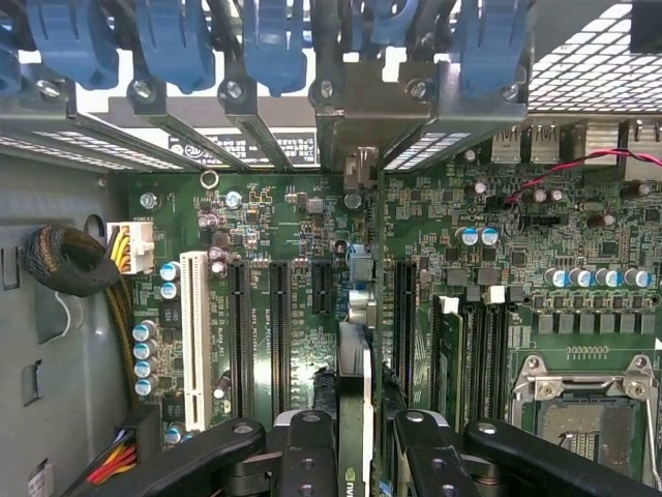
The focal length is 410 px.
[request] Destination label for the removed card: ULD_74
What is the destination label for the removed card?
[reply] ULD_74
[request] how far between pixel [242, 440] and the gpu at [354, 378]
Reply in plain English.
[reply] Pixel [242, 440] and the gpu at [354, 378] are 4.8 centimetres apart.
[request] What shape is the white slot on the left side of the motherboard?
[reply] It is a long, narrow rectangle.
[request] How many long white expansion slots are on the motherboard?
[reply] One
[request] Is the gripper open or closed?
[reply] The gripper is nearly closed, with its fingers around the card.
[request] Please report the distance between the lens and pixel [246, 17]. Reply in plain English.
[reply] Measured from the camera, pixel [246, 17] is 7.5 centimetres away.
